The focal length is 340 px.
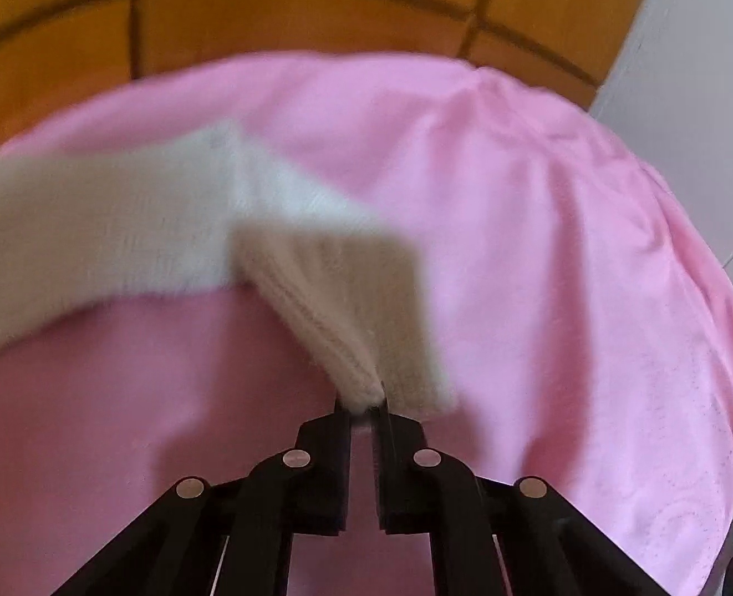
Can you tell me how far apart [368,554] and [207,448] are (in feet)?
0.232

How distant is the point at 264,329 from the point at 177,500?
0.090 m

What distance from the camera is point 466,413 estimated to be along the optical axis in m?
0.142

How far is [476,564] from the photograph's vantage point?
44 millimetres

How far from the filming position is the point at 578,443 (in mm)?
136

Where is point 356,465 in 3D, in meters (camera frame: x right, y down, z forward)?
(-0.004, 0.064, 0.119)

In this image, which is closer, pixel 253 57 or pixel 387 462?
pixel 387 462

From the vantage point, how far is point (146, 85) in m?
0.210

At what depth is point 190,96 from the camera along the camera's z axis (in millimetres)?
219

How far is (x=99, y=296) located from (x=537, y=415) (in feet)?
0.713

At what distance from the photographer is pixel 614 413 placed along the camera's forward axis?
0.153 meters

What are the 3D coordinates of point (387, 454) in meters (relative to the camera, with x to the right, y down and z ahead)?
(0.005, 0.039, 0.080)

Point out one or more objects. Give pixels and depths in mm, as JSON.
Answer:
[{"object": "ribbed cuff", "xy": [354, 320], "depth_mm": 141}]

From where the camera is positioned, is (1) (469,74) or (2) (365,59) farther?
(1) (469,74)

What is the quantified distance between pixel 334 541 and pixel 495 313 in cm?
14.1

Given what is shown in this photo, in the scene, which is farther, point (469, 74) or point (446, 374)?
point (469, 74)

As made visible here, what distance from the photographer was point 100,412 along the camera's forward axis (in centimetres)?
9.9

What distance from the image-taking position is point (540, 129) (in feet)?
1.140
